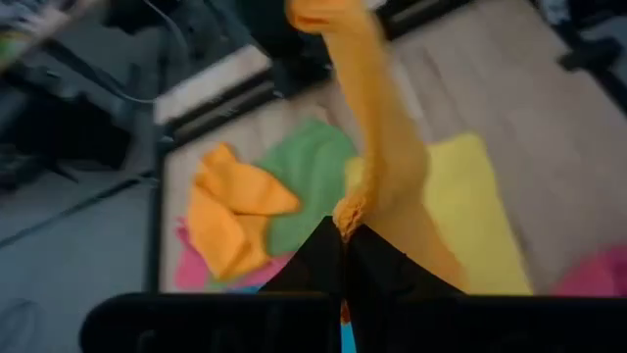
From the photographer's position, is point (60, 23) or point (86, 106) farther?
point (86, 106)

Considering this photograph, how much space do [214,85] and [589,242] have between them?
0.707m

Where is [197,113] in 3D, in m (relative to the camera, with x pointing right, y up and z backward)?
(-0.264, 0.148, -0.704)

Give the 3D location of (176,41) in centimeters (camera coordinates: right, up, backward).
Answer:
(-107.9, 107.0, -244.0)

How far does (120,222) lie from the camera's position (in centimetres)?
193.5

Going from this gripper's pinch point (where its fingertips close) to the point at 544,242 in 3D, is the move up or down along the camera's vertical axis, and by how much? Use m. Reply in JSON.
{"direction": "down", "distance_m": 0.052}

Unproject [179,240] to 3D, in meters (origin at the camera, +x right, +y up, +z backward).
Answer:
(-0.254, -0.114, -0.589)

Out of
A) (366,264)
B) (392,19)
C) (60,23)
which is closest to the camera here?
(366,264)

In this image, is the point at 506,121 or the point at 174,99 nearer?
the point at 506,121

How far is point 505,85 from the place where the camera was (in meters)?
0.442

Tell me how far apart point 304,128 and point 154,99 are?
214.4 centimetres

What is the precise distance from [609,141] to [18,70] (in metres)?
2.857

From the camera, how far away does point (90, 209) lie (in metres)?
2.105

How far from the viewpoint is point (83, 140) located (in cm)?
208.5

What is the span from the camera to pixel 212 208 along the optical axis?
51.4 cm

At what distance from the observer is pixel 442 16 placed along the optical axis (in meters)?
0.532

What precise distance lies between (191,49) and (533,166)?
2441mm

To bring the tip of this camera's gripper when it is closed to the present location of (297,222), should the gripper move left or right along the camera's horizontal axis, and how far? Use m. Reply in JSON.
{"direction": "left", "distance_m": 0.038}

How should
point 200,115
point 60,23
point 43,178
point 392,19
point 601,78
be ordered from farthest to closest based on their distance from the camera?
point 43,178 > point 60,23 > point 200,115 > point 392,19 > point 601,78

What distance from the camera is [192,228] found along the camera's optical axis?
0.513m

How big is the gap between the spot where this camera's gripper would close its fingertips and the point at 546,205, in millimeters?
365

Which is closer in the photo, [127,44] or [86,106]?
[86,106]

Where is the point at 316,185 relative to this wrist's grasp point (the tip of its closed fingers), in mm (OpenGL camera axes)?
(-9, 10, -385)

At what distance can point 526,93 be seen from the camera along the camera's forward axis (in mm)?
426

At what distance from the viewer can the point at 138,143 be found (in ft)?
7.305

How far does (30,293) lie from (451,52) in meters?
2.711

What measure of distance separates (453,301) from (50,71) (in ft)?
11.660
